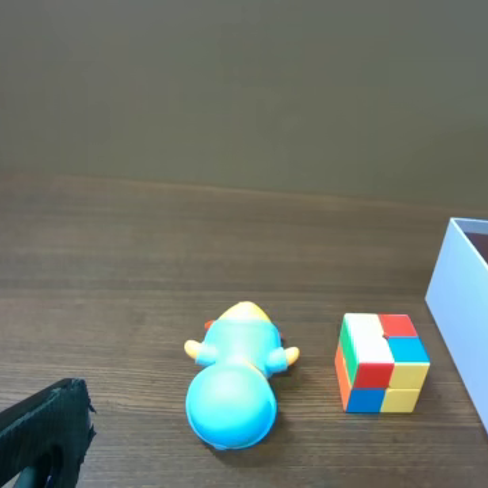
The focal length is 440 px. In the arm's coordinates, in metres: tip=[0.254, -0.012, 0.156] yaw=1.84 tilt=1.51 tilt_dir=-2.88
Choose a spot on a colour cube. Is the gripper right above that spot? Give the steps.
Colour cube: at (381, 358)
Where the gripper would land: below the image
Gap right in the image ≈ 0.066 m
Gap up in the image ≈ 0.144 m
Image right, in the arm's axes = (cos(yaw), sin(yaw)) = (cos(1.84), sin(1.84)) = (-0.266, 0.964)
Image up, in the arm's axes = (-sin(yaw), cos(yaw)) = (-0.964, -0.266)
Move = gap right * image right + gap up * image up = 0.066 * (-0.266, 0.964) + 0.144 * (-0.964, -0.266) = (-0.156, 0.025) m
New position = tip + move = (0.254, -0.012) + (-0.156, 0.025) = (0.098, 0.013) m
Length of the move = sqrt((-0.156)^2 + 0.025^2) = 0.158 m
Lined up (within 0.02 m)? 0.158 >= 0.02, so no
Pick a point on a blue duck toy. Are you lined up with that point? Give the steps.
Blue duck toy: at (231, 407)
Where the gripper would land: below the image
Gap right in the image ≈ -0.024 m
Gap up in the image ≈ 0.104 m
Image right, in the arm's axes = (cos(yaw), sin(yaw)) = (cos(1.84), sin(1.84)) = (-0.266, 0.964)
Image up, in the arm's axes = (-sin(yaw), cos(yaw)) = (-0.964, -0.266)
Move = gap right * image right + gap up * image up = -0.024 * (-0.266, 0.964) + 0.104 * (-0.964, -0.266) = (-0.094, -0.051) m
New position = tip + move = (0.254, -0.012) + (-0.094, -0.051) = (0.160, -0.063) m
Length of the move = sqrt((-0.094)^2 + (-0.051)^2) = 0.107 m
Lined up (within 0.02 m)? 0.107 >= 0.02, so no
